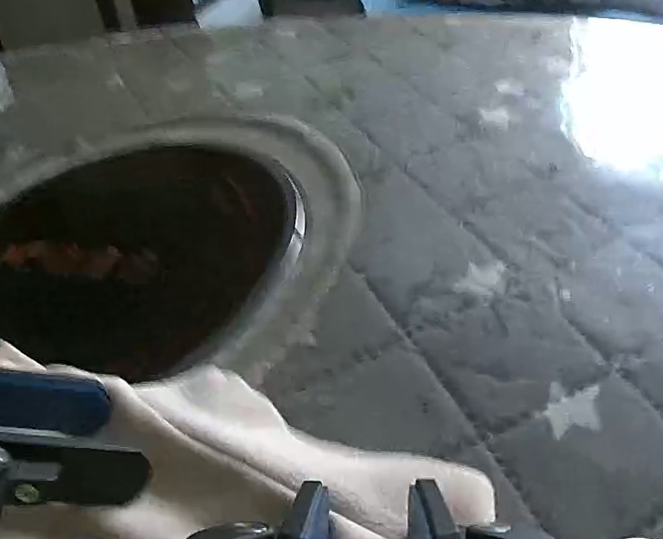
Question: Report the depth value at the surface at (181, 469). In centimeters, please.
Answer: 18.1

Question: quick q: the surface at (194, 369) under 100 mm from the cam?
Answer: no

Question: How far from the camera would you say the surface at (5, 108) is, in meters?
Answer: 0.552

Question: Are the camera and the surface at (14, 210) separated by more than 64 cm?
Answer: no

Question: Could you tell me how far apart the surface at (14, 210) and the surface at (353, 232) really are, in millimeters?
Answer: 230

